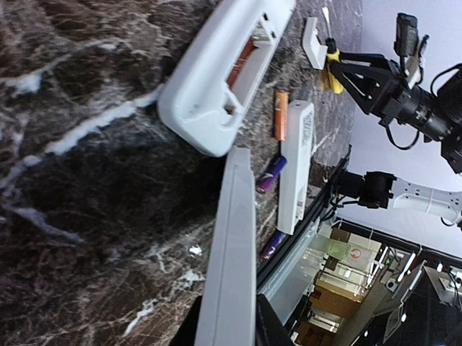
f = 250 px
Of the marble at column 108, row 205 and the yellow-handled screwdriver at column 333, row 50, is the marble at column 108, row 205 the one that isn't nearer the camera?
no

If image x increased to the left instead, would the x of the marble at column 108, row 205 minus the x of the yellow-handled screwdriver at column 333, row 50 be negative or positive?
positive

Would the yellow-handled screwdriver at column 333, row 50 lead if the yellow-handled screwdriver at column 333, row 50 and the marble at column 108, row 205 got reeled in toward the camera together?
no

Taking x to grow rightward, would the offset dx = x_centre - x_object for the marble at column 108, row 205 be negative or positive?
positive

